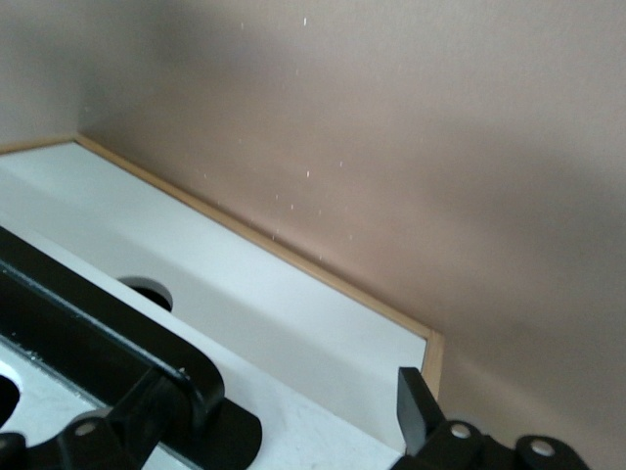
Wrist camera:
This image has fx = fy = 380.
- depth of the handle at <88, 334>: 0.145 metres
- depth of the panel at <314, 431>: 0.167 metres
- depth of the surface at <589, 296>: 0.219 metres
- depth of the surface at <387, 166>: 0.231 metres
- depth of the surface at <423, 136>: 0.217 metres
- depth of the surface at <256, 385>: 0.174 metres
